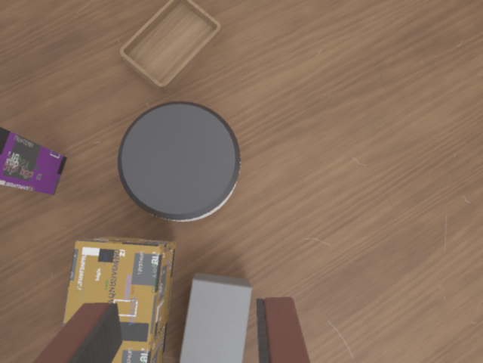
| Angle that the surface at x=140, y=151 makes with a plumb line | 90 degrees |
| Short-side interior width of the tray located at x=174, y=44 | 0.04 m |
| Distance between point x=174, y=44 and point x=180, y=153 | 0.11 m |
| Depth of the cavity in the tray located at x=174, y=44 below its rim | 0.01 m |
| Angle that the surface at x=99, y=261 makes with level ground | 0 degrees |
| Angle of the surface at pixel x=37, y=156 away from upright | 0 degrees |
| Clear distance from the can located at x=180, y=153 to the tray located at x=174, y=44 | 0.02 m |
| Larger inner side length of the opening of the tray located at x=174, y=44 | 0.07 m |
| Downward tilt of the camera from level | 80 degrees |
